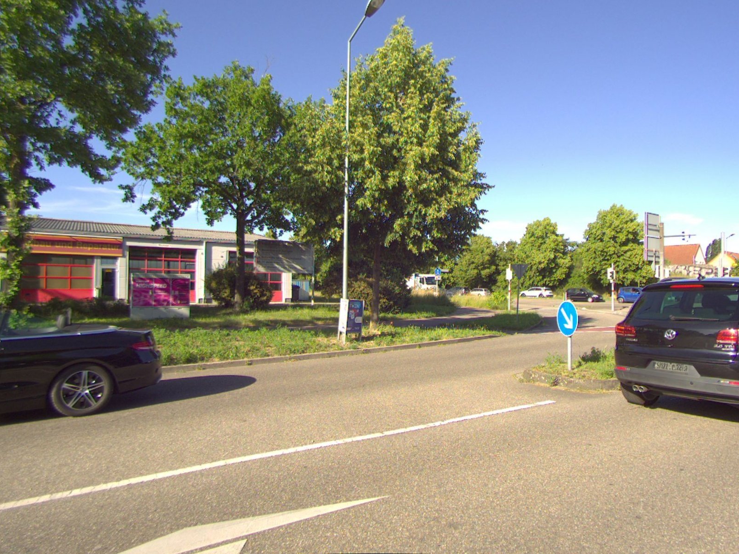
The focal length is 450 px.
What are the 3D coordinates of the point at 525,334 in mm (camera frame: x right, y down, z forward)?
(5334, 1894, 15372)

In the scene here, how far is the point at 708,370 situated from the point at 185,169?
16.8 meters

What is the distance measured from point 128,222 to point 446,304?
24.4 m

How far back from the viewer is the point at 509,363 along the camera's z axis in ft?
30.4

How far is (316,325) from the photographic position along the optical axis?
15.8 metres

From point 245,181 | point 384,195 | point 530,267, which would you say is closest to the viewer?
point 384,195

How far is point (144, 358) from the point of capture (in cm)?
626

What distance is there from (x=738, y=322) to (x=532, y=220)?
71.2 metres

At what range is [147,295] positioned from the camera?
1701cm

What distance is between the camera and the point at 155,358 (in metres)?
6.34

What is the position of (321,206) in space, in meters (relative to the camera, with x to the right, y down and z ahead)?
(-1.42, -2.00, 13.43)

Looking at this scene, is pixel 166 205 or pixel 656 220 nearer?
pixel 166 205

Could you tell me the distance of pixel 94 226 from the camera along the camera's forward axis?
28713 millimetres

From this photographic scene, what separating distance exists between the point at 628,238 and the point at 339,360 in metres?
62.2

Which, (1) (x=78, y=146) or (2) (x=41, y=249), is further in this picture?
(2) (x=41, y=249)

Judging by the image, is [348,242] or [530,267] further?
[530,267]

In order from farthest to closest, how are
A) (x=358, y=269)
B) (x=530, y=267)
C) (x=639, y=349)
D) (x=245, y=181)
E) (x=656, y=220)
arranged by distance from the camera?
1. (x=530, y=267)
2. (x=656, y=220)
3. (x=358, y=269)
4. (x=245, y=181)
5. (x=639, y=349)

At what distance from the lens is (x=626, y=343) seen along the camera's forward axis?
5.50 m

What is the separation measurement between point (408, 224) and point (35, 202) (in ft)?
44.8

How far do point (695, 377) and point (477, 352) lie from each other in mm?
6237

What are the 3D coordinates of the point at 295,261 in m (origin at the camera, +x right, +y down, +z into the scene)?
(-3.86, -0.77, 23.98)

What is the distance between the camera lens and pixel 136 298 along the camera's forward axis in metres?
16.8

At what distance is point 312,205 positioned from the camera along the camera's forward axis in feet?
43.3
